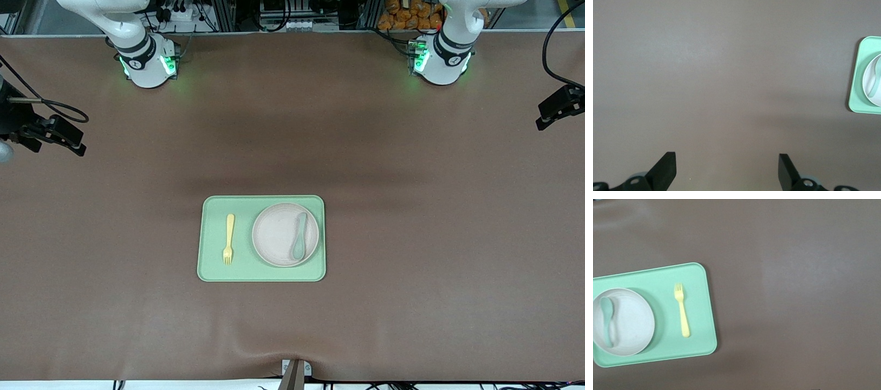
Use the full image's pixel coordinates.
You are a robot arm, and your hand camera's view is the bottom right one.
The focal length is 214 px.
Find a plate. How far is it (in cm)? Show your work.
Location: (632, 323)
Edge pixels: (620, 288), (620, 355)
Size in the image = 355 - 288 = 67 px
True size: about 19.8 cm
Depth = focal length * true size / size in the image = 214 * 19.8 / 67 = 63.2 cm
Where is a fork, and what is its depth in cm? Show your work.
Location: (682, 311)
Edge pixels: (677, 283), (686, 337)
Size in the image = sqrt((686 - 677)^2 + (337 - 283)^2) = 55 px
True size: about 15.6 cm
Depth = focal length * true size / size in the image = 214 * 15.6 / 55 = 60.7 cm
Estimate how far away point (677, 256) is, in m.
0.596
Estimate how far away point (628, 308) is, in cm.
61.5
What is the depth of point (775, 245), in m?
0.580
